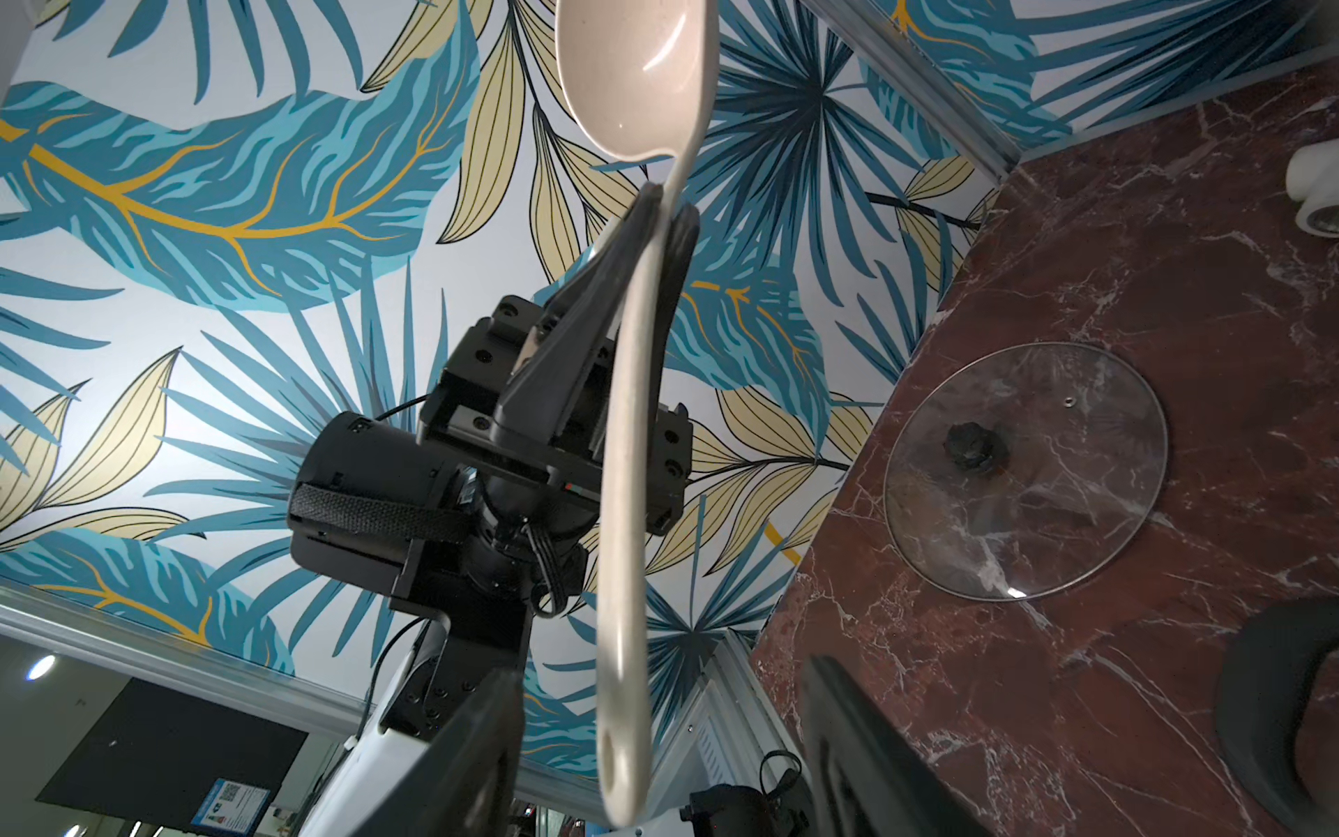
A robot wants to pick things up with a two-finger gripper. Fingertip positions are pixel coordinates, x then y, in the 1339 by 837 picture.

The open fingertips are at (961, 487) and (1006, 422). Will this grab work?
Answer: Yes

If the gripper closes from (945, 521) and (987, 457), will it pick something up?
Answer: No

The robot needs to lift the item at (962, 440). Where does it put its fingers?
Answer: [[960, 480], [1007, 428]]

